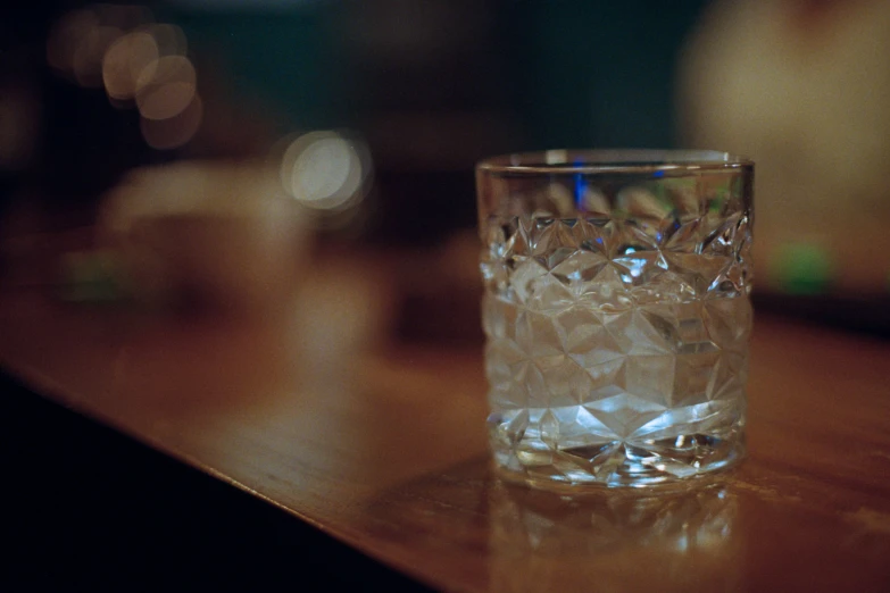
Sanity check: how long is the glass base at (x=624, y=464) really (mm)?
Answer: 72 mm
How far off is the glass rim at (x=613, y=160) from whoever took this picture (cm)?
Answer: 44.6 cm
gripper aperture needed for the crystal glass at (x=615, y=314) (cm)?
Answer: 7.9 cm
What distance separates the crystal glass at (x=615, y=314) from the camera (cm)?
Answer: 40.5 cm
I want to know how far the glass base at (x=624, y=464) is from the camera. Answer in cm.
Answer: 40.3 cm
